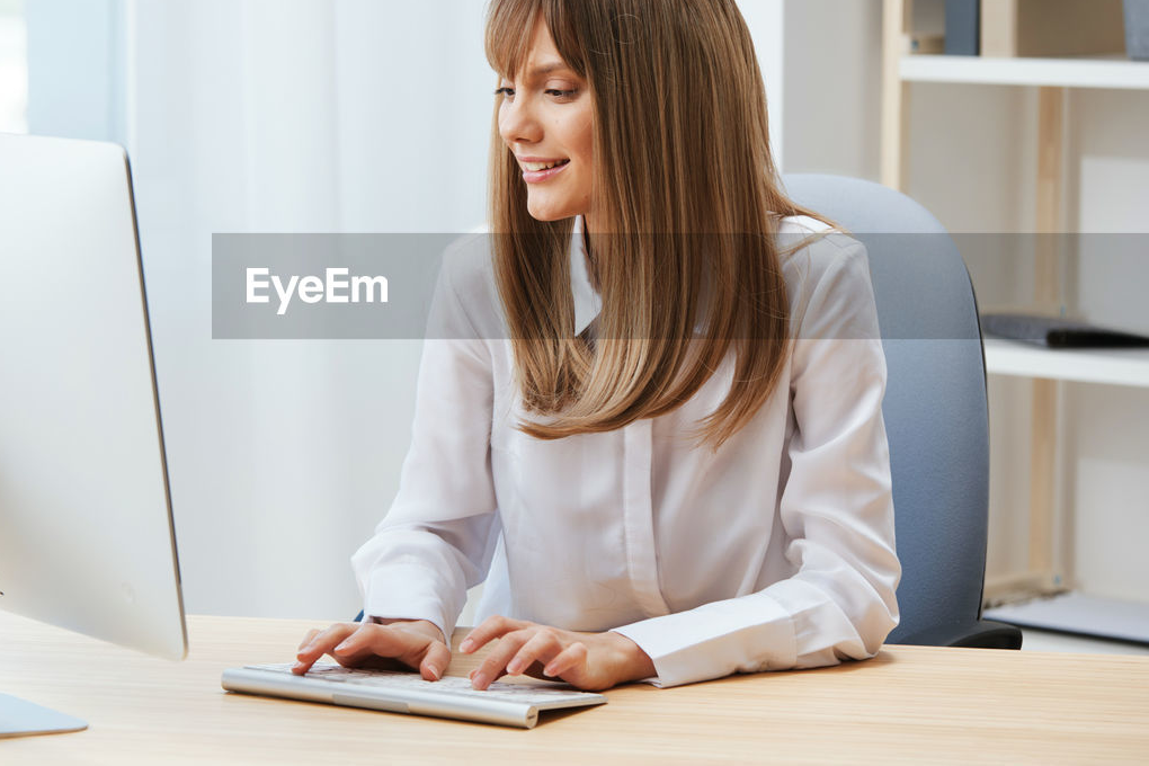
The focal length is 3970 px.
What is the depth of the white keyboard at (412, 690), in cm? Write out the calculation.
Endpoints: (223, 671), (606, 703)
Actual span ≈ 31.1 cm
Apparent span = √((606 − 223)² + (703 − 671)²) = 384 px
Distance = focal length × actual span / apparent span = 3970 × 31.1 / 384 = 321.5 cm
